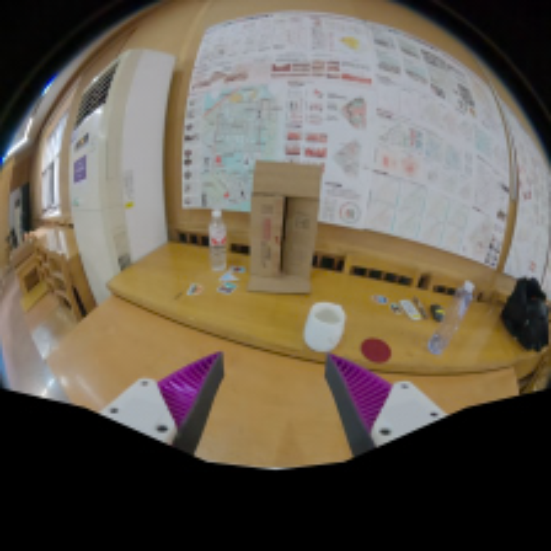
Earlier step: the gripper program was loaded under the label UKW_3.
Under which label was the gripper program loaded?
It was loaded under the label UKW_3.
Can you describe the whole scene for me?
A two-jawed gripper with purple inner pads points toward a wooden table in a room. On the table are clear plastic bottles, a cardboard box, a white cup-like container, a dark red disc and some small colourful items. Large printed sheets with maps and diagrams cover the wall behind, and a tall white unit stands to the left.
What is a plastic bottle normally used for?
It is normally used for holding drinks such as water.
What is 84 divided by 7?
84 divided by 7 is 12.
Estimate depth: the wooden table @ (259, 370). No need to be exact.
Around 49 cm.
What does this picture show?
It shows a fisheye view of a gripper in front of a wooden table with assorted objects on it and large printed sheets on the wall behind.
